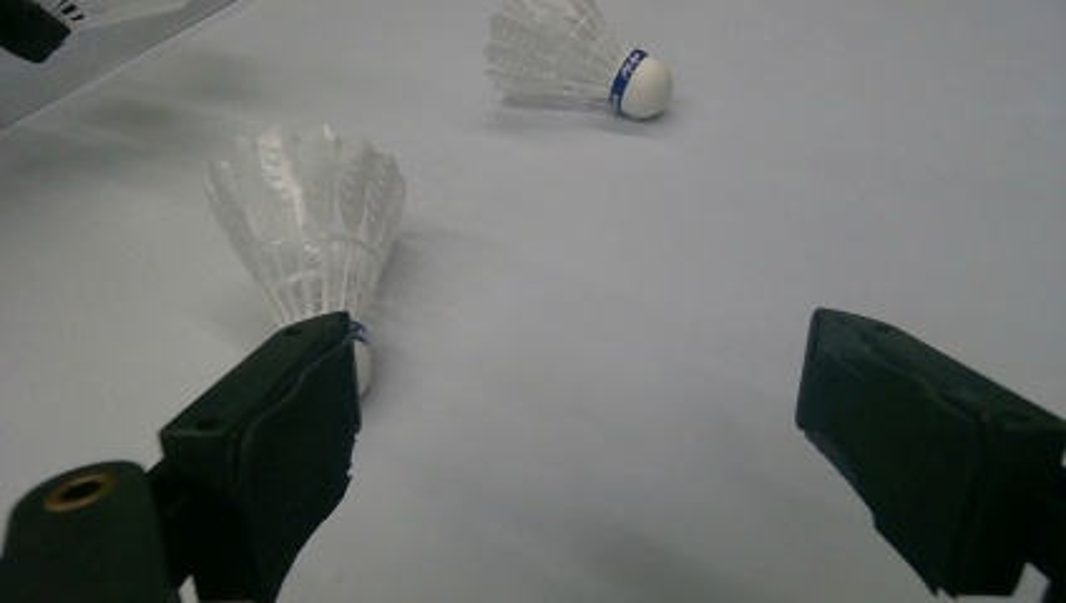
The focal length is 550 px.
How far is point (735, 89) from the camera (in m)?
0.26
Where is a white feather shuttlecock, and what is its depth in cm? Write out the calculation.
Location: (561, 56)
Edge pixels: (490, 38), (666, 68)
Size in the image = sqrt((666 - 490)^2 + (68 - 38)^2) = 179 px
Physical size ≈ 7.7 cm
Distance = focal length * physical size / size in the image = 550 * 7.7 / 179 = 23.7 cm
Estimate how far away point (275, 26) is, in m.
0.37
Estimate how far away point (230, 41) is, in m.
0.36
